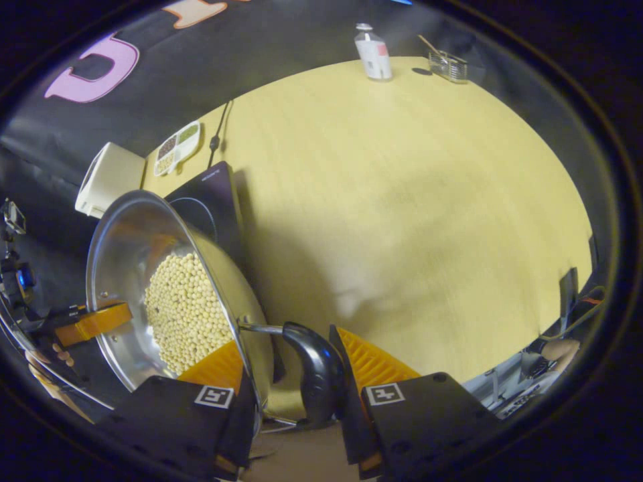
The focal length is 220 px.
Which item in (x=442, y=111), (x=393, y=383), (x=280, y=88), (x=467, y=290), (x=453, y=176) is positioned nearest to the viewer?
(x=393, y=383)

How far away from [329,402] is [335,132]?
38.0cm

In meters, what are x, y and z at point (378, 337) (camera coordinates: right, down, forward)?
(0.070, 0.125, 0.222)

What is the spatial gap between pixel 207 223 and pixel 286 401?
0.299 m

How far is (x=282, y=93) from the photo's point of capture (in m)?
0.391

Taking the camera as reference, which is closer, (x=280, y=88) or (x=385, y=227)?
(x=385, y=227)

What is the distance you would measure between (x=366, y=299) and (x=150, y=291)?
286 millimetres

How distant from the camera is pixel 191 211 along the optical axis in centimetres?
27.3

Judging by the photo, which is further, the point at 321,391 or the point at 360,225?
the point at 360,225

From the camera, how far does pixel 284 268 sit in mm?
271

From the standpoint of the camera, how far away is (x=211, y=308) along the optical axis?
200 millimetres

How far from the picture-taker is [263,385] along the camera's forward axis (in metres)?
0.100

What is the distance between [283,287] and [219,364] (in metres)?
0.176

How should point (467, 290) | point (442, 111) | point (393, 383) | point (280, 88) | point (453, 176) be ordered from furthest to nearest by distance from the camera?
1. point (280, 88)
2. point (442, 111)
3. point (453, 176)
4. point (467, 290)
5. point (393, 383)

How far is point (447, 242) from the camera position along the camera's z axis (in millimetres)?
233

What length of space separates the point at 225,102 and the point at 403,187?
0.540 meters

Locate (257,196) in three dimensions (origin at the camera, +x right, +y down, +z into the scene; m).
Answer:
(-0.097, -0.078, 0.313)

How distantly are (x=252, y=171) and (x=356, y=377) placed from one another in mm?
349

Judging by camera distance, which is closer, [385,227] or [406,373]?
[406,373]

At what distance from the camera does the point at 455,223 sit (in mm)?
237

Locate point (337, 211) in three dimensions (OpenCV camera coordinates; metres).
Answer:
(0.022, -0.044, 0.276)

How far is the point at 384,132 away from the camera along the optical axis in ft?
0.975

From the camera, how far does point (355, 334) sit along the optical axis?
229mm
